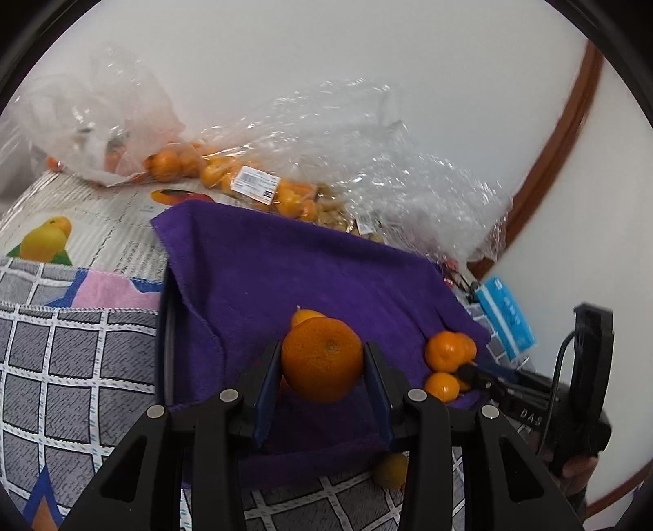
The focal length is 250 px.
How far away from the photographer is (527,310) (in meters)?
0.509

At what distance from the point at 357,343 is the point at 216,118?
36.1cm

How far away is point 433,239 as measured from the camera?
0.363m

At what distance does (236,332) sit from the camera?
0.535ft

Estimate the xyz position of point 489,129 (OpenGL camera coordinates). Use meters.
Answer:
(0.364, 0.337, -0.380)

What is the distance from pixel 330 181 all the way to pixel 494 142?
42.5cm

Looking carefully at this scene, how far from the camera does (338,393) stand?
105 millimetres

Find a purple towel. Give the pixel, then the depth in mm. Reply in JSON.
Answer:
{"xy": [265, 278], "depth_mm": 215}

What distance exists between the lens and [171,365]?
0.117 meters

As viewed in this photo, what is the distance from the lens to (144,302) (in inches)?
5.57

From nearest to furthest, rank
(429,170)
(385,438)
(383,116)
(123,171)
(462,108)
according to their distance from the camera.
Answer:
(385,438) → (123,171) → (383,116) → (429,170) → (462,108)

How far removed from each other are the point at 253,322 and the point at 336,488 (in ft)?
0.421

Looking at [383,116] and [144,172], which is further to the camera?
[383,116]

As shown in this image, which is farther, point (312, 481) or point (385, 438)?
point (312, 481)

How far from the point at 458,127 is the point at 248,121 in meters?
0.397

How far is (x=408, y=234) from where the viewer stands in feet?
1.163

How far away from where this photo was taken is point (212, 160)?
0.275 metres

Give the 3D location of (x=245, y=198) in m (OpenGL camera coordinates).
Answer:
(-0.095, 0.106, -0.287)
